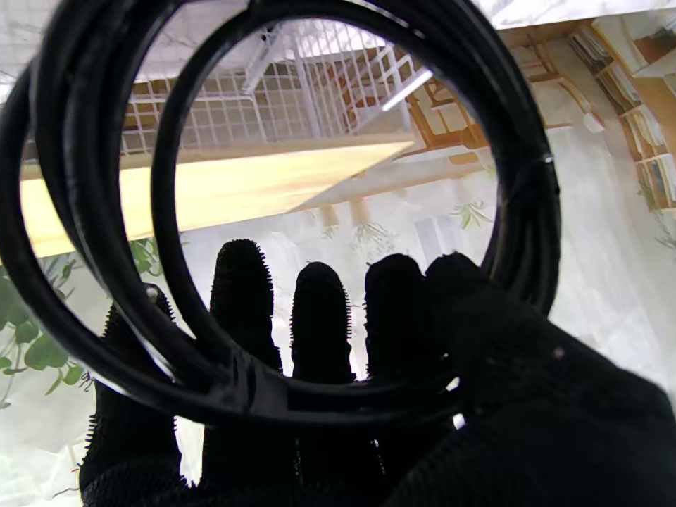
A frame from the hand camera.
* **3D dist the spot at pixel 72,470 to the spot at pixel 4,27:** 59.5 cm.
* **the spot at pixel 146,264 → the spot at pixel 612,472 length:** 67.7 cm.
* **distant one of the spot at pixel 597,151, the spot at pixel 284,41:** The spot at pixel 597,151.
